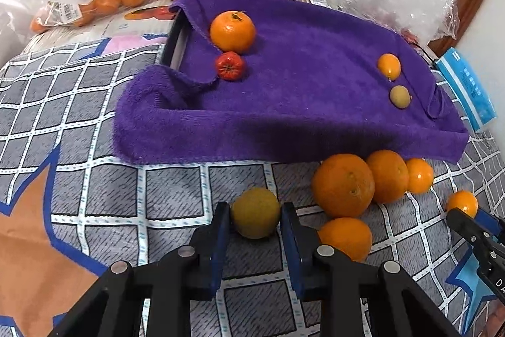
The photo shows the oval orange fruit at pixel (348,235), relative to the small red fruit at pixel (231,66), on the right.
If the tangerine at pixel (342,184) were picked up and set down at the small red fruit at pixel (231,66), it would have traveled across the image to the left.
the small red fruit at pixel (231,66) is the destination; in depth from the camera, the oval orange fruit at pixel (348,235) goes farther
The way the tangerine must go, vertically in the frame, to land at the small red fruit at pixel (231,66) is up.
